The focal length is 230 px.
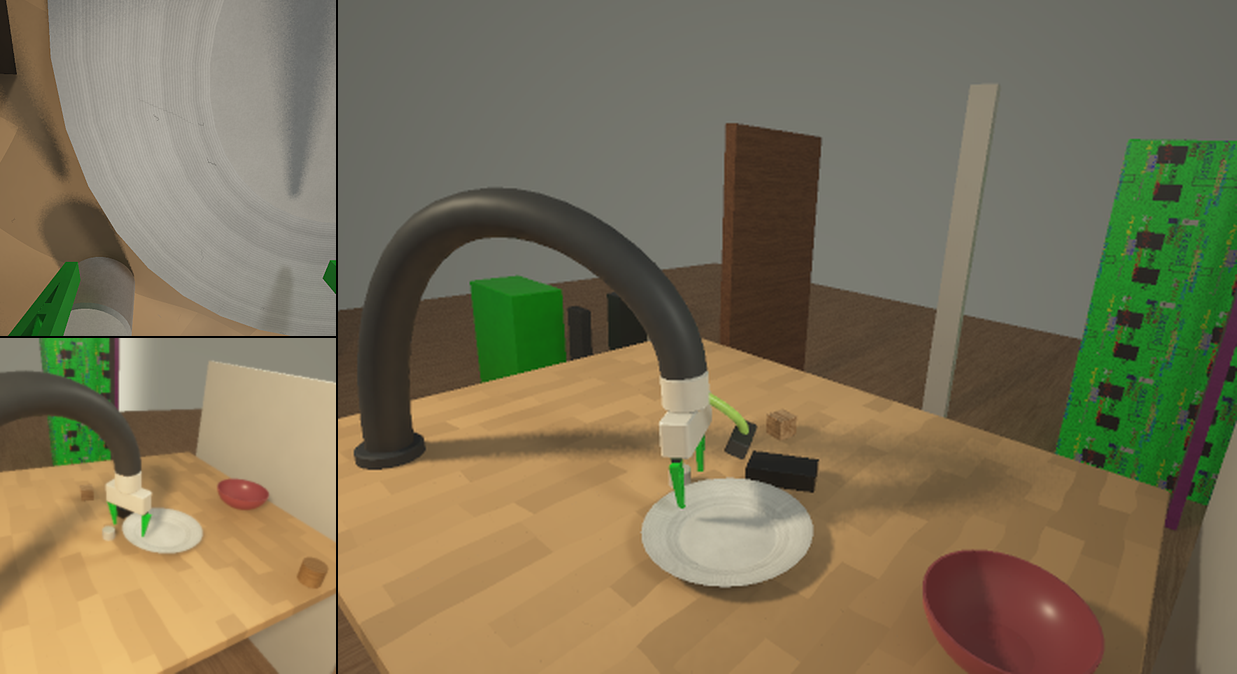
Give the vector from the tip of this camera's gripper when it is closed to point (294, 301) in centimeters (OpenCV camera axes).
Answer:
(4.1, 2.1, 1.9)

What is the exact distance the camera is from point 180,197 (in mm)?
85

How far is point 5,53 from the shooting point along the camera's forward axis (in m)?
0.070

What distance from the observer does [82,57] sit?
0.061 m

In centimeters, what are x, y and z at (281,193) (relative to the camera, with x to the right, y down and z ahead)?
(4.6, 1.1, 9.8)

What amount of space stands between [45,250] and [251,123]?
10.6 centimetres

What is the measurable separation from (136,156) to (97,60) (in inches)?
1.22

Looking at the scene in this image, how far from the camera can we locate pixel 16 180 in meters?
0.091

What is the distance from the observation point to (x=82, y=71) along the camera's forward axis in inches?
2.45

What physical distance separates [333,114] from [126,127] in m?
0.076

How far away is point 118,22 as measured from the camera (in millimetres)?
63

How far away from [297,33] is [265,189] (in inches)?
2.21

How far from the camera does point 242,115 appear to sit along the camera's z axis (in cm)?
8.5

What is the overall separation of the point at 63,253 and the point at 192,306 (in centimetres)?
7.2

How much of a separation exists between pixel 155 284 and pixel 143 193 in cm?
6.1

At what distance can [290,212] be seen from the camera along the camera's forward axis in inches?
3.97

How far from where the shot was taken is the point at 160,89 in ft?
0.243

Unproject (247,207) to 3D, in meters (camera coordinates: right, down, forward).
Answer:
(0.032, 0.016, 0.096)

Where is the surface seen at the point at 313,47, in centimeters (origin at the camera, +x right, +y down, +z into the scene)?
(4.8, -4.0, 8.0)
